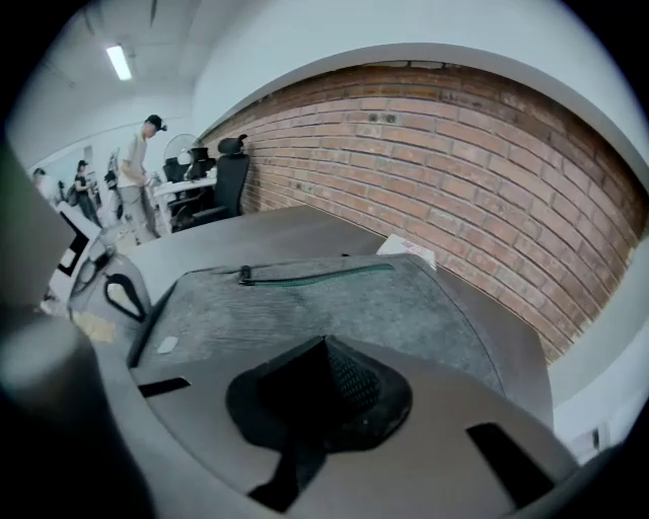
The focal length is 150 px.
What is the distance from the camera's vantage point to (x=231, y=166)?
982 millimetres

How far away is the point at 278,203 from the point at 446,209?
959 millimetres

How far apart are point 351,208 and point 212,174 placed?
5.766 ft

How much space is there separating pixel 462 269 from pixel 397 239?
0.259m

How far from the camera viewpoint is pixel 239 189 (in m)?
0.985

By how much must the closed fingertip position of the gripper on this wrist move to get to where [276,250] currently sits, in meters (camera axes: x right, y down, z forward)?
(-0.127, -0.079, 0.297)

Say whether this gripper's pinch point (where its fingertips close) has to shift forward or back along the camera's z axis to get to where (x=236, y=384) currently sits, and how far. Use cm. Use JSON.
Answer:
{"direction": "back", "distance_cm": 5.6}

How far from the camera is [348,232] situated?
0.575 m

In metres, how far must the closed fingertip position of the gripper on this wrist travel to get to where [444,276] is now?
0.501

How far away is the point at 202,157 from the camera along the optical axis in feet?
4.462

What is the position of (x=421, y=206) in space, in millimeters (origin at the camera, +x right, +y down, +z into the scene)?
(328, -187, 463)

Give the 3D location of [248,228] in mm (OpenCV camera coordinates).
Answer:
(-262, -109, 485)

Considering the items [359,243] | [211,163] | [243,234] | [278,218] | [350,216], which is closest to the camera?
[243,234]

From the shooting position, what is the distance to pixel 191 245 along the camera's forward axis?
1.168 ft

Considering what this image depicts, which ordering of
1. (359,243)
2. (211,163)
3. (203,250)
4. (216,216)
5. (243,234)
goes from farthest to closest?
(211,163) > (216,216) > (359,243) > (243,234) > (203,250)

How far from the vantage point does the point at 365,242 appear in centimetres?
52.2

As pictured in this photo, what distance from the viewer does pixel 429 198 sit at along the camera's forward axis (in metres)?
0.435

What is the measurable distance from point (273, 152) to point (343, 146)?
560 millimetres

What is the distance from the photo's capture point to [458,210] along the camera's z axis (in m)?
0.385

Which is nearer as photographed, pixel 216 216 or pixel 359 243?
pixel 359 243

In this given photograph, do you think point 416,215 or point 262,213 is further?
point 262,213

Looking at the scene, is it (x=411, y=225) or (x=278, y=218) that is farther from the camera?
(x=278, y=218)

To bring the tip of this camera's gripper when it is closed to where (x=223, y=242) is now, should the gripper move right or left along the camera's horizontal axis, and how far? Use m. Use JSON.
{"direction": "left", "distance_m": 0.288}

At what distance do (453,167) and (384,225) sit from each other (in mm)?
318

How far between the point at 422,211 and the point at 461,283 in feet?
0.908

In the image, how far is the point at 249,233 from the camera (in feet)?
1.507

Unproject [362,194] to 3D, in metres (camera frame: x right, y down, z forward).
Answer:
(0.150, -0.273, 0.593)
